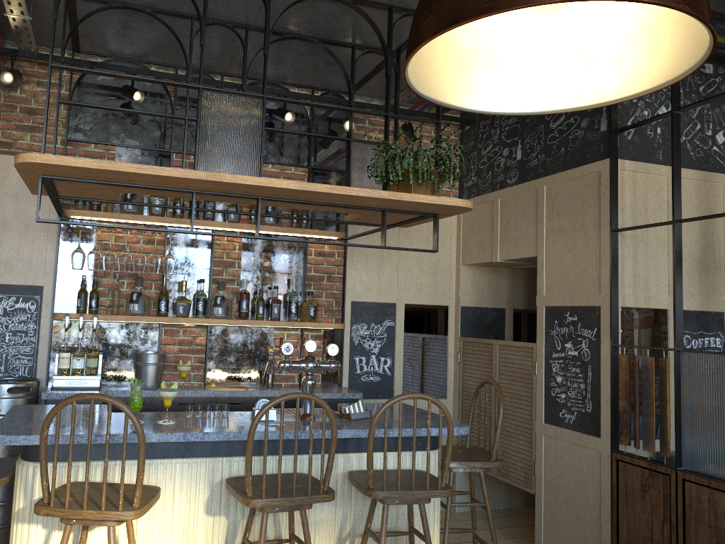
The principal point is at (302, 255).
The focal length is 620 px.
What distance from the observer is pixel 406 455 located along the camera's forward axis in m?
3.26

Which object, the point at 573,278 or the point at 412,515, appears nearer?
the point at 412,515

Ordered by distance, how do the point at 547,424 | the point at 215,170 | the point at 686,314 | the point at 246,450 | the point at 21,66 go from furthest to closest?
the point at 21,66, the point at 547,424, the point at 686,314, the point at 215,170, the point at 246,450

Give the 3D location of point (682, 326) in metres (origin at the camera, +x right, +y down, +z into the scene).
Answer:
(1.95, 0.36, 3.21)

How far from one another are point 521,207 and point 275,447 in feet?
8.42

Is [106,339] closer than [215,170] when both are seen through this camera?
No

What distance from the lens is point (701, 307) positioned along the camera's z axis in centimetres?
383

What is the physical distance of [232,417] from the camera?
128 inches

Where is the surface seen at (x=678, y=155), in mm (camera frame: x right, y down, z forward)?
(1980, -530, 3293)

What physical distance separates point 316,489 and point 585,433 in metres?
1.90

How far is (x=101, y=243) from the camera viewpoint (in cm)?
441

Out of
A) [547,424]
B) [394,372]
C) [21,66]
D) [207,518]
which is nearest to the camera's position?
[207,518]

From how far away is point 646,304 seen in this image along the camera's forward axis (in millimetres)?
3702

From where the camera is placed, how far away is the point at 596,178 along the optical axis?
12.5 ft

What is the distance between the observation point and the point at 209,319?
4425mm

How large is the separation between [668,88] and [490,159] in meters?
1.33

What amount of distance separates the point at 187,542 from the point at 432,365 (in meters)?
2.78

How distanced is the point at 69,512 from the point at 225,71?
11.0 ft

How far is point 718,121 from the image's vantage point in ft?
13.2

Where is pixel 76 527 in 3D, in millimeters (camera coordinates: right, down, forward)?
(-993, 1193, 2743)

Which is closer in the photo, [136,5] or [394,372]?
[136,5]

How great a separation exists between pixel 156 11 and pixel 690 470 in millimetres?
3854

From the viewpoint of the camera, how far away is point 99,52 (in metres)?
4.44
